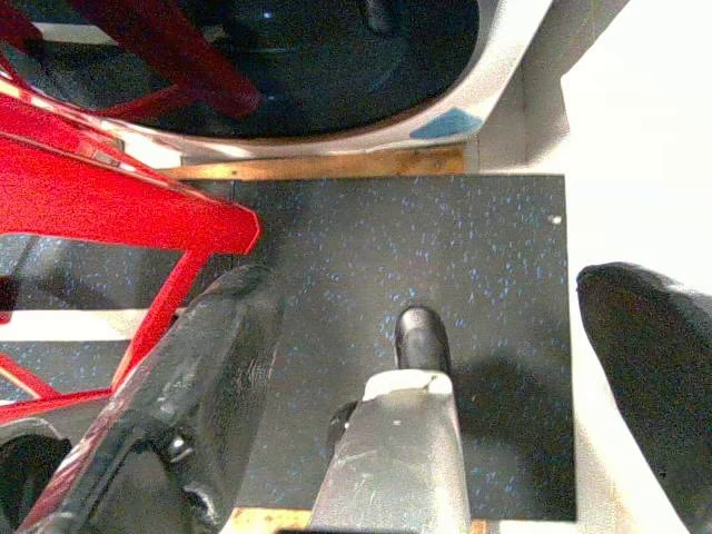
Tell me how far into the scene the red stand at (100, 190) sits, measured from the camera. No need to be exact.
379 millimetres
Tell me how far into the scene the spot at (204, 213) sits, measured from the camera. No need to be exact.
527 millimetres
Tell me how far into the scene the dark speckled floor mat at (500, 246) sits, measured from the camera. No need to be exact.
614 millimetres
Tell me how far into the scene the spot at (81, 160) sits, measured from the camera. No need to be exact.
378 millimetres
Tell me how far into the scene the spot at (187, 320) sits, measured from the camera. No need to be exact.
70 millimetres
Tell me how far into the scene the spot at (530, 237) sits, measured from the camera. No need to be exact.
610 millimetres
